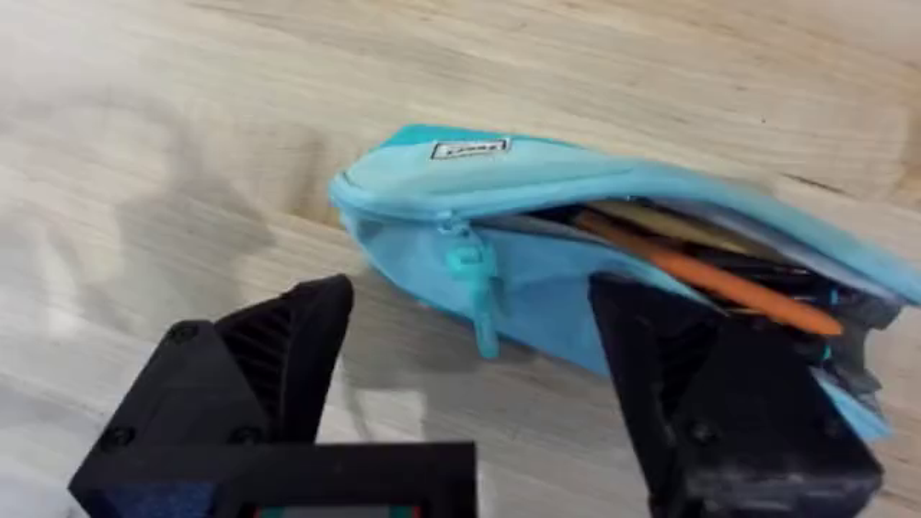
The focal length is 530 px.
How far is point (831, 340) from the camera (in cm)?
23.0
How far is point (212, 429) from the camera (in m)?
0.141
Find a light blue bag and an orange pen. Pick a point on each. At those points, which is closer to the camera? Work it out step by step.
Light blue bag: pixel (423, 194), depth ~ 18.4 cm
Orange pen: pixel (787, 311), depth ~ 21.8 cm
Compare the depths: 18.4 < 21.8
Closer: light blue bag
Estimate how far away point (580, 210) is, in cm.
22.2
